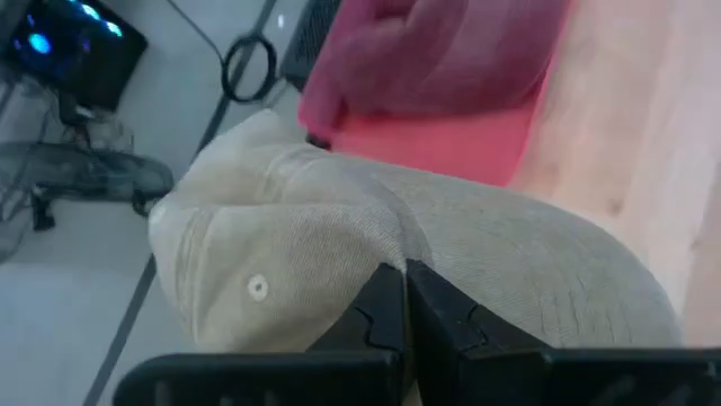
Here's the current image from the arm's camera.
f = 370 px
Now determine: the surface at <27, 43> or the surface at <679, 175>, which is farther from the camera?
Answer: The surface at <27, 43>
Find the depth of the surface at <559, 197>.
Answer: Around 283 mm
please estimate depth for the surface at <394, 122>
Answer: Around 350 mm
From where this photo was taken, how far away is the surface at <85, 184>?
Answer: Around 1254 mm
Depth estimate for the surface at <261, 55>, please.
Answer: Around 1457 mm
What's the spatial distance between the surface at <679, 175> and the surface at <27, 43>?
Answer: Around 2298 mm
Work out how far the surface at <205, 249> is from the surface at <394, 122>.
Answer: Around 255 mm
